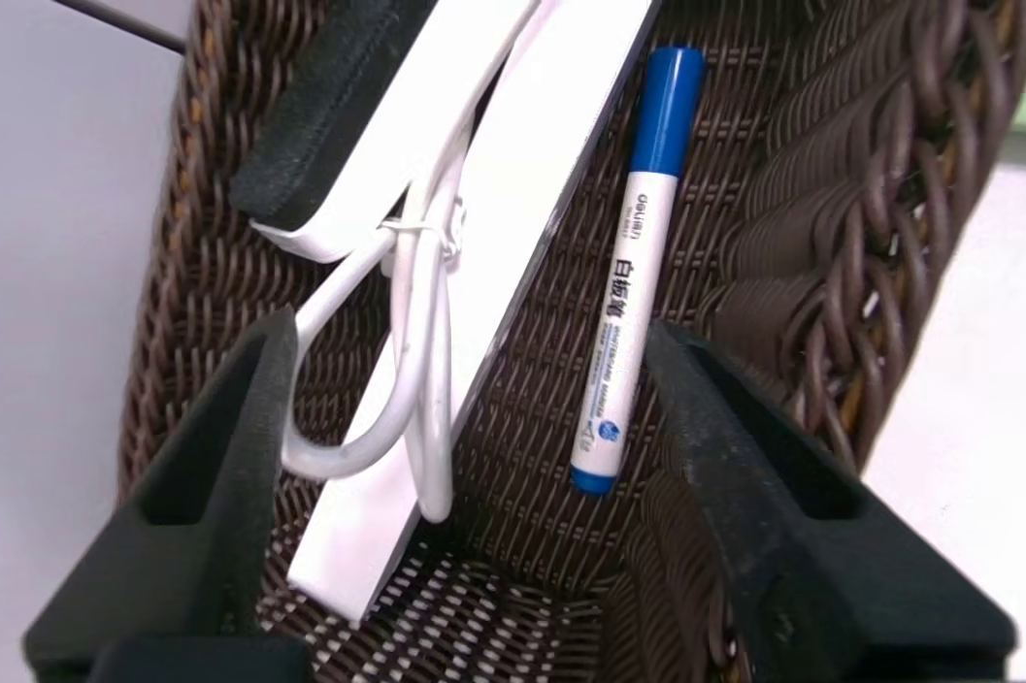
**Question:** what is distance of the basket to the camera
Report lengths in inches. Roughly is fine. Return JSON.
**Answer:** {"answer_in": 5}

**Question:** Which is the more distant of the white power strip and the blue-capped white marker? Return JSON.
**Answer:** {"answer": "blue-capped white marker"}

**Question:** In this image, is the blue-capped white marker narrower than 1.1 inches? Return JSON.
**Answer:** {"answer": true}

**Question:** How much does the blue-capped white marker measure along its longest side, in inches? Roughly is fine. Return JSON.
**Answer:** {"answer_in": 6}

